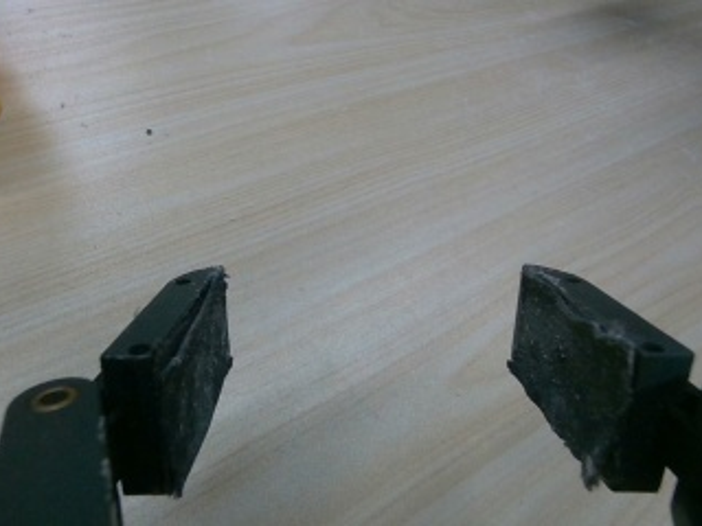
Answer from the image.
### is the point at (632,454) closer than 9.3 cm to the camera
Yes

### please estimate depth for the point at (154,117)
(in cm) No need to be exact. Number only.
18

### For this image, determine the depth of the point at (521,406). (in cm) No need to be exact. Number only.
14

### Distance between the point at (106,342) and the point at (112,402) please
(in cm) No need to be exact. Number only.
7

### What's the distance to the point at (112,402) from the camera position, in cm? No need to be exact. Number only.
6

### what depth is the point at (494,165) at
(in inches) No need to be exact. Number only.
8

